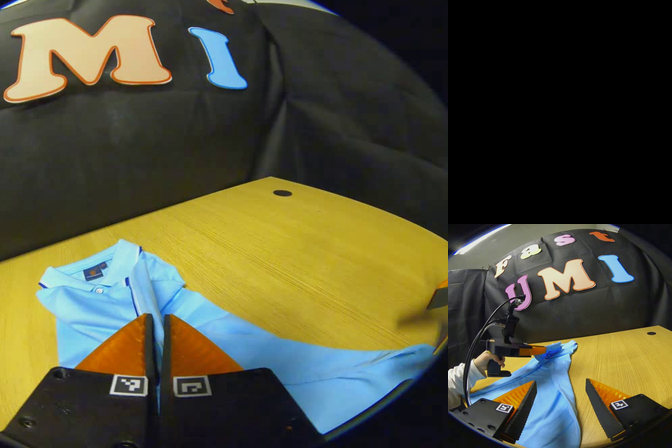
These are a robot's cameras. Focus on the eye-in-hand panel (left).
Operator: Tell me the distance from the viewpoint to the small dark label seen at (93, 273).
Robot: approximately 0.270 meters
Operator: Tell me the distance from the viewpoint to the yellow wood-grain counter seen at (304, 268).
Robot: approximately 0.296 meters
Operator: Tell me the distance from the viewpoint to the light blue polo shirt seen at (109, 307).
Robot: approximately 0.199 meters
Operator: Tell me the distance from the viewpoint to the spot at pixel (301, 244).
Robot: approximately 0.356 meters
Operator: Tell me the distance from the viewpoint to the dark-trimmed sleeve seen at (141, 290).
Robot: approximately 0.155 meters
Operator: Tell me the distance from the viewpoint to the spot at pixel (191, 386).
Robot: approximately 0.059 meters
